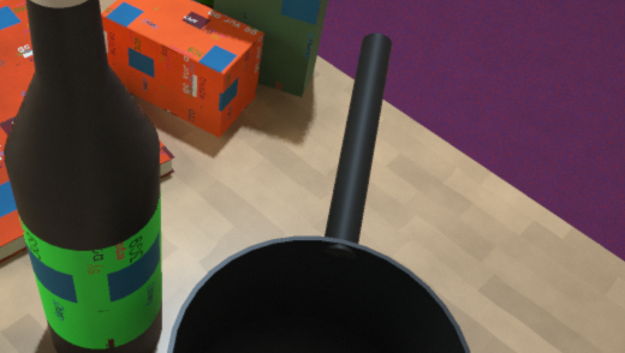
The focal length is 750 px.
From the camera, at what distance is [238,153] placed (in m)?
0.622

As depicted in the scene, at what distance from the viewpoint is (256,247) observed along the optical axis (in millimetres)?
452

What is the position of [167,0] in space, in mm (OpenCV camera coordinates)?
(-120, -146, 618)

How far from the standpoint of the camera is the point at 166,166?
59.0 centimetres

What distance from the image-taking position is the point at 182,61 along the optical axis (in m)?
0.586

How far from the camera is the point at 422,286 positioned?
453 mm

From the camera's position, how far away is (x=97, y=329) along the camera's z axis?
43.4 cm

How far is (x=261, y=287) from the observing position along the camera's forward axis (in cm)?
49.1

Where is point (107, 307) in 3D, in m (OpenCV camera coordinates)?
(-0.116, 0.075, 0.417)

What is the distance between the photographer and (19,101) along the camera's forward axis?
0.598 meters

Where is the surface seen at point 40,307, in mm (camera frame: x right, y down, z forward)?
(-188, 91, 507)

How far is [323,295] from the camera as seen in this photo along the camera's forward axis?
0.509 m
